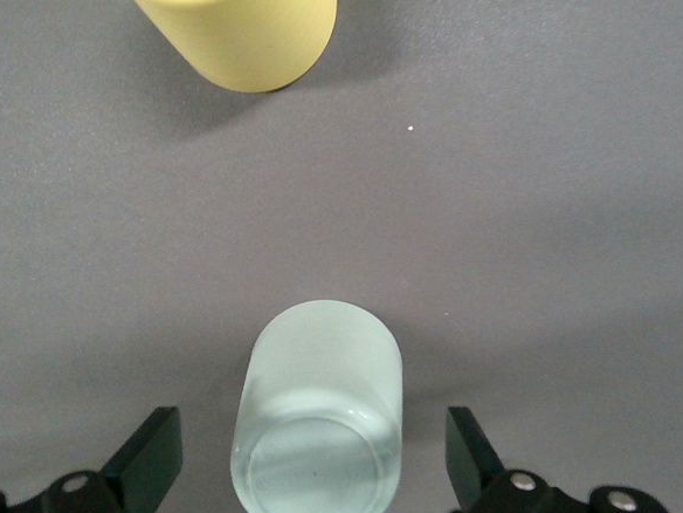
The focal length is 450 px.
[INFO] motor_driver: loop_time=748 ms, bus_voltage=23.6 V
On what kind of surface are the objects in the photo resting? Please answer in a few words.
A plain grey surface

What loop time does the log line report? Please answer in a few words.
748 ms

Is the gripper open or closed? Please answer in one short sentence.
The gripper is open.

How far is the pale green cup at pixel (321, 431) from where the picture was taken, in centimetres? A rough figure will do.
14

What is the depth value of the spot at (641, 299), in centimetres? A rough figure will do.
22

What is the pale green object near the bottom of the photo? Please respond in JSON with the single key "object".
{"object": "cup"}

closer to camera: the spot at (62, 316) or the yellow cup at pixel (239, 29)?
yellow cup at pixel (239, 29)

